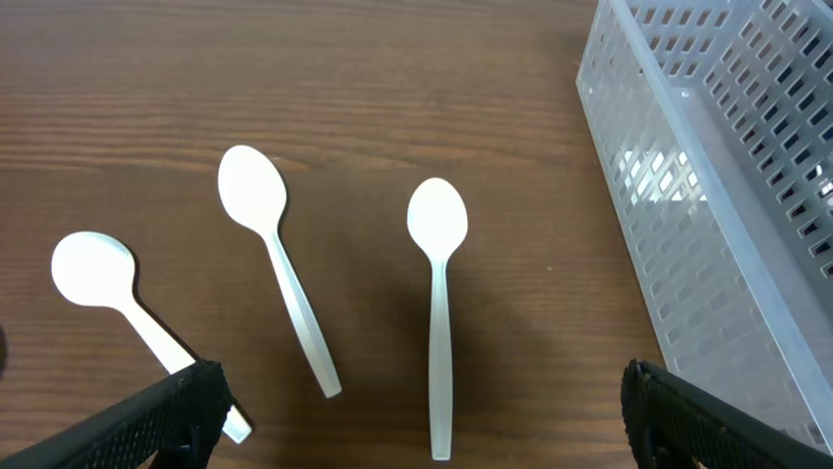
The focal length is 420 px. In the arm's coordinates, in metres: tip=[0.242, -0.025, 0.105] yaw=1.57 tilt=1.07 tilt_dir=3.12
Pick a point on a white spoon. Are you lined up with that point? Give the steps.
White spoon: at (94, 266)
Where the gripper would land if lowered vertically: (403, 458)
Gap right in the image ≈ -0.177 m
Gap up in the image ≈ 0.093 m
Image right, in the arm's axes = (cos(yaw), sin(yaw)) = (cos(1.57), sin(1.57)) = (0.001, 1.000)
Image up, in the arm's axes = (-sin(yaw), cos(yaw)) = (-1.000, 0.001)
Move = gap right * image right + gap up * image up = -0.177 * (0.001, 1.000) + 0.093 * (-1.000, 0.001) = (-0.093, -0.177) m
Target = tip + move = (0.242, -0.025) + (-0.093, -0.177) = (0.149, -0.202) m
Distance to move = sqrt((-0.093)^2 + (-0.177)^2) = 0.200 m
Lined up (within 0.02 m)? 0.200 >= 0.02, so no
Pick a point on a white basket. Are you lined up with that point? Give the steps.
White basket: at (704, 82)
Where the gripper would land if lowered vertically: (403, 458)
Gap right in the image ≈ 0.237 m
Gap up in the image ≈ 0.272 m
Image right, in the arm's axes = (cos(yaw), sin(yaw)) = (cos(1.57), sin(1.57)) = (0.001, 1.000)
Image up, in the arm's axes = (-sin(yaw), cos(yaw)) = (-1.000, 0.001)
Move = gap right * image right + gap up * image up = 0.237 * (0.001, 1.000) + 0.272 * (-1.000, 0.001) = (-0.272, 0.237) m
Target = tip + move = (0.242, -0.025) + (-0.272, 0.237) = (-0.030, 0.212) m
Distance to move = sqrt((-0.272)^2 + 0.237^2) = 0.361 m
Lined up (within 0.02 m)? 0.361 >= 0.02, so no
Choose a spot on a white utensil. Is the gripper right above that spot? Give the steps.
White utensil: at (253, 189)
Where the gripper would land if lowered vertically: (403, 458)
Gap right in the image ≈ -0.099 m
Gap up in the image ≈ 0.148 m
Image right, in the arm's axes = (cos(yaw), sin(yaw)) = (cos(1.57), sin(1.57)) = (0.001, 1.000)
Image up, in the arm's axes = (-sin(yaw), cos(yaw)) = (-1.000, 0.001)
Move = gap right * image right + gap up * image up = -0.099 * (0.001, 1.000) + 0.148 * (-1.000, 0.001) = (-0.148, -0.099) m
Target = tip + move = (0.242, -0.025) + (-0.148, -0.099) = (0.094, -0.124) m
Distance to move = sqrt((-0.148)^2 + (-0.099)^2) = 0.178 m
Lined up (within 0.02 m)? 0.178 >= 0.02, so no
